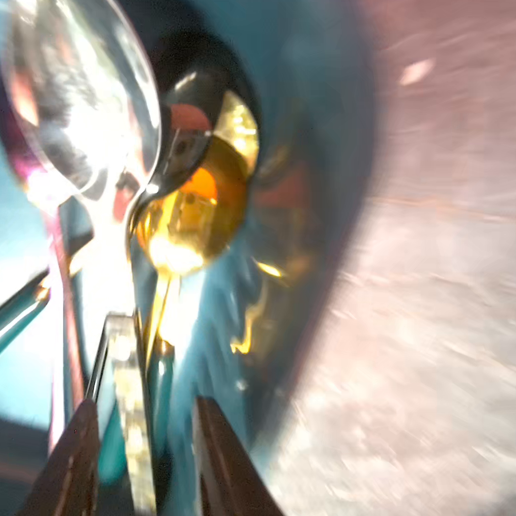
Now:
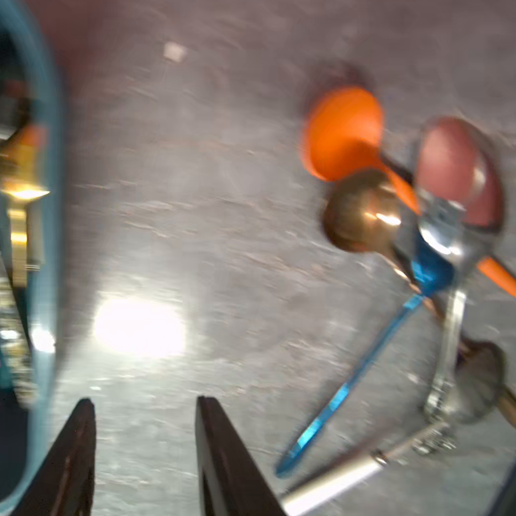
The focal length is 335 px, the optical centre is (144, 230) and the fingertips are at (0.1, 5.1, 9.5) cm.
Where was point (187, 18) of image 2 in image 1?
[449, 28]
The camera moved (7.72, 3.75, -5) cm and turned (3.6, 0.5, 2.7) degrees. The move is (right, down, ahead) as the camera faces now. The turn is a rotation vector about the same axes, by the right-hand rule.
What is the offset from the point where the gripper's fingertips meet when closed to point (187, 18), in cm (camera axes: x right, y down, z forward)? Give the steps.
Match in image 1: (449, 28)
Lens distortion: small
Corrected for the turn = (449, 28) rotated by (-3.6, -0.5, -2.7) degrees = (424, 44)
Parallax in x = 424 − 187 = 237 px
Pixels from centre = 424 − 144 = 280 px
Depth = (focal length × move right − pixels from centre × move ahead) / parallax = (335 × 7.72 − 280 × (-5)) / 237 = (2586.2 − (-1400)) / 237 = 3986.2 / 237 = 16.8 cm
Right of the camera ≈ 2.1 cm
Down from the camera ≈ -9.9 cm
From the fingertips = (right, down, depth) − fingertips = (2.1, -9.9, 16.8) − (0.1, 5.1, 9.5) = (2.0, -15.0, 7.3) cm
Would closing now pinch that exact spot? no
